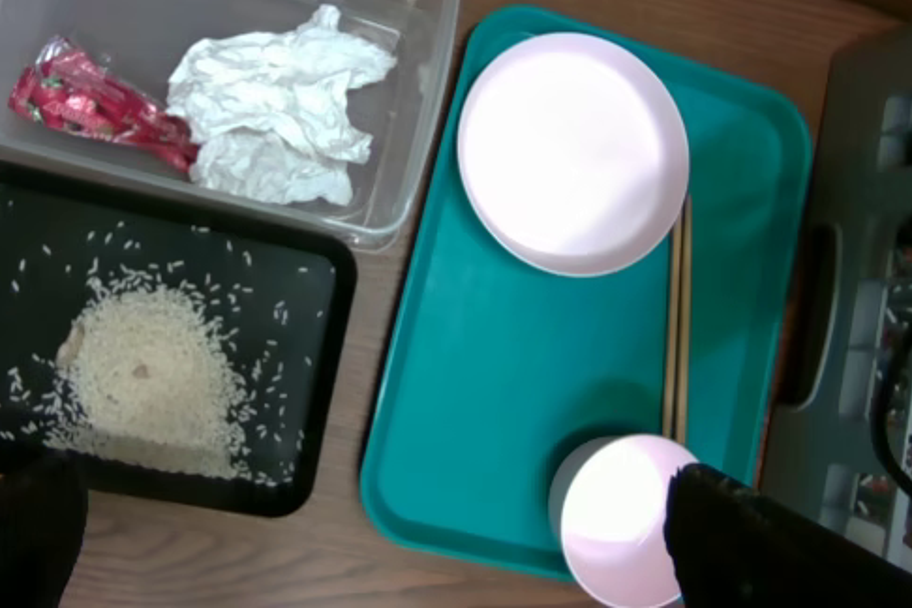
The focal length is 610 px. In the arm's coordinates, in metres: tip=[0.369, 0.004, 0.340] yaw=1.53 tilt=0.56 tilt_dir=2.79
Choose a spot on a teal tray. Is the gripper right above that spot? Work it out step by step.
Teal tray: at (524, 364)
Where the gripper would land: (286, 356)
Offset right in the image ~ 0.178 m
Offset up in the image ~ -0.008 m
Image right, in the arm's axes = (cos(yaw), sin(yaw)) = (cos(1.53), sin(1.53)) = (0.041, 0.999)
Image up, in the arm's axes = (-sin(yaw), cos(yaw)) = (-0.999, 0.041)
Move = offset right * image right + offset up * image up = 0.178 * (0.041, 0.999) + (-0.008) * (-0.999, 0.041) = (0.015, 0.177) m
Target = tip + move = (0.369, 0.004) + (0.015, 0.177) = (0.384, 0.181) m
Length of the move = sqrt(0.015**2 + 0.177**2) = 0.178 m
Lined up (within 0.02 m)? 0.178 >= 0.02, so no
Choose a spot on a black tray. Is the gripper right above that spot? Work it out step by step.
Black tray: at (4, 207)
Where the gripper would land: (286, 356)
Offset right in the image ~ -0.191 m
Offset up in the image ~ 0.100 m
Image right, in the arm's axes = (cos(yaw), sin(yaw)) = (cos(1.53), sin(1.53)) = (0.041, 0.999)
Image up, in the arm's axes = (-sin(yaw), cos(yaw)) = (-0.999, 0.041)
Move = offset right * image right + offset up * image up = -0.191 * (0.041, 0.999) + 0.100 * (-0.999, 0.041) = (-0.108, -0.187) m
Target = tip + move = (0.369, 0.004) + (-0.108, -0.187) = (0.261, -0.183) m
Length of the move = sqrt((-0.108)**2 + (-0.187)**2) = 0.216 m
Lined up (within 0.02 m)? 0.216 >= 0.02, so no
